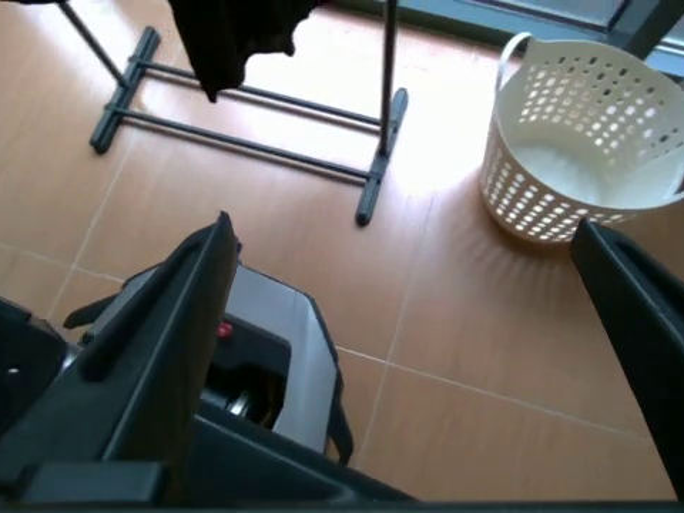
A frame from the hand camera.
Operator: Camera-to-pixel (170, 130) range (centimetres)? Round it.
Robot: Approximately 127 centimeters.
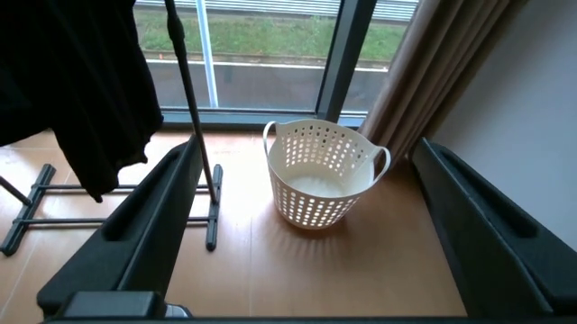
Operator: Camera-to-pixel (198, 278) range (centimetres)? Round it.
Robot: Approximately 108 centimeters.
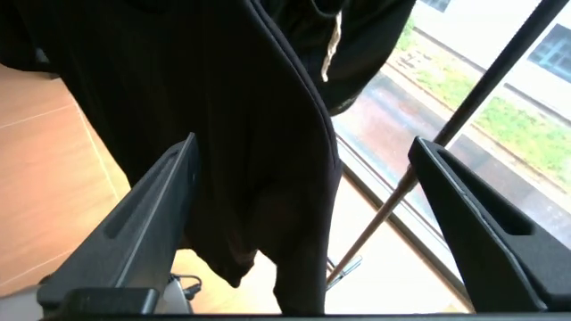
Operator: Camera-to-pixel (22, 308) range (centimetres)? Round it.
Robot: Approximately 76 centimeters.
